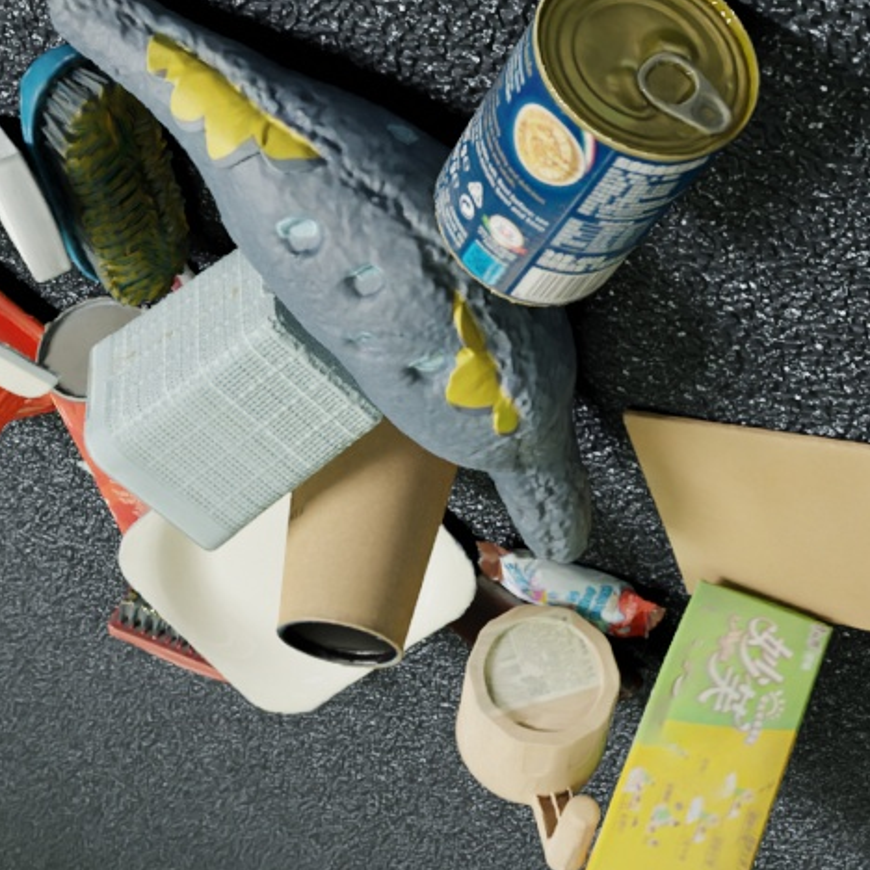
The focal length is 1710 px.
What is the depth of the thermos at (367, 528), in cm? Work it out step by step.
Opposite edges: (391, 423), (319, 659)
Physical span parallel to the image plane ≈ 12.0 cm
Span in pixels = √((391 - 319)² + (659 - 423)²) = 247 px
Depth = focal length × physical span / span in pixels = 1710 × 12.0 / 247 = 83.1 cm
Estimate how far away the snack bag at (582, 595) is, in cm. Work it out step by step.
Opposite edges: (476, 544), (664, 617)
Physical span parallel to the image plane ≈ 10.8 cm
Span in pixels = √((664 - 476)² + (617 - 544)²) = 202 px
Depth = focal length × physical span / span in pixels = 1710 × 10.8 / 202 = 91.4 cm
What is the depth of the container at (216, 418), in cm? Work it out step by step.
Opposite edges: (111, 479), (304, 330)
Physical span parallel to the image plane ≈ 11.2 cm
Span in pixels = √((304 - 111)² + (479 - 330)²) = 244 px
Depth = focal length × physical span / span in pixels = 1710 × 11.2 / 244 = 78.5 cm
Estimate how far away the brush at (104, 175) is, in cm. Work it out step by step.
Opposite edges: (61, 45), (152, 304)
Physical span parallel to the image plane ≈ 12.4 cm
Span in pixels = √((152 - 61)² + (304 - 45)²) = 275 px
Depth = focal length × physical span / span in pixels = 1710 × 12.4 / 275 = 77.1 cm
